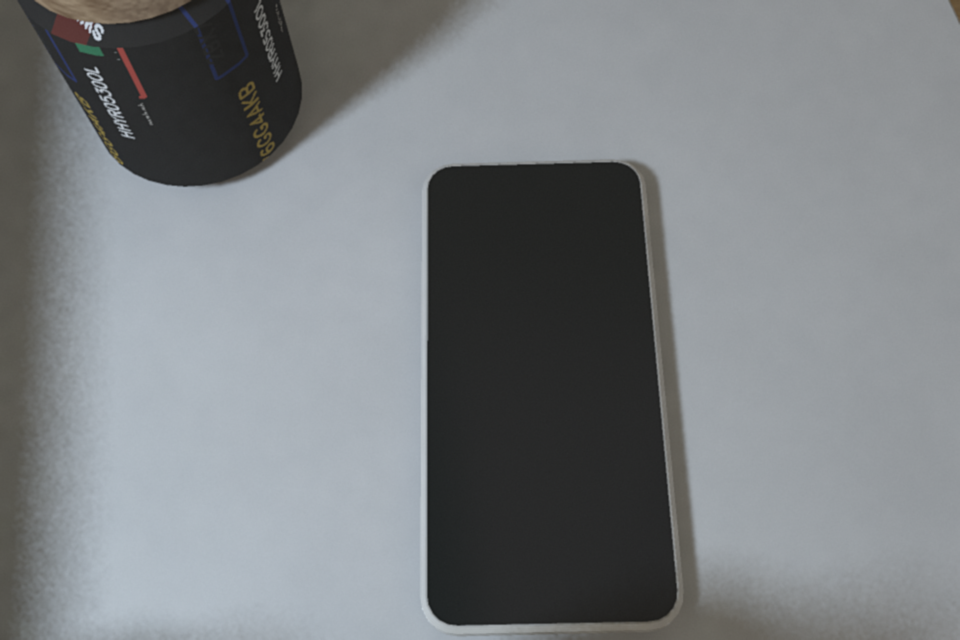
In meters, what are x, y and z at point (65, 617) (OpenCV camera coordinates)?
(-0.123, 0.089, 0.326)

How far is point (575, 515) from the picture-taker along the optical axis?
1.073 ft

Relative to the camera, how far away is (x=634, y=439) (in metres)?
0.336

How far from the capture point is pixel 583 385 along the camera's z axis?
13.54 inches

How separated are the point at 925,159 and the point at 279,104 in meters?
0.226

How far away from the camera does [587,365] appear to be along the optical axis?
0.347 meters

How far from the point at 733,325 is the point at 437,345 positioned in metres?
0.098

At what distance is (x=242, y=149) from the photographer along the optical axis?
37.0cm

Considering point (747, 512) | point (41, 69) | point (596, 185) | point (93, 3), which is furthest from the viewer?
point (41, 69)

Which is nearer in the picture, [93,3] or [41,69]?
[93,3]

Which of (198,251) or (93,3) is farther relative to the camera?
(198,251)

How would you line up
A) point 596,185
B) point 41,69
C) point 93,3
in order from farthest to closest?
point 41,69 → point 596,185 → point 93,3

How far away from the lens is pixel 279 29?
1.167ft

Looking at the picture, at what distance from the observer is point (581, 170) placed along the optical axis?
0.376 metres

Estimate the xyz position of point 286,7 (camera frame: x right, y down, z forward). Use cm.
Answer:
(-7.4, -12.0, 41.9)

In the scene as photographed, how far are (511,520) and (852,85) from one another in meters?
0.205

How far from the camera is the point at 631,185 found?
0.373 metres

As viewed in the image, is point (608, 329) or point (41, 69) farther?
point (41, 69)

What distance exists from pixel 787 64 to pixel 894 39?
0.042 meters

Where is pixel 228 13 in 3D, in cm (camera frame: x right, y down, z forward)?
(-7.3, -8.9, 31.9)

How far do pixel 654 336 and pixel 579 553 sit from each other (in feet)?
0.244

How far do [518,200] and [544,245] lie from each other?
0.019 m

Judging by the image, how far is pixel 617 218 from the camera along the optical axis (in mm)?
368
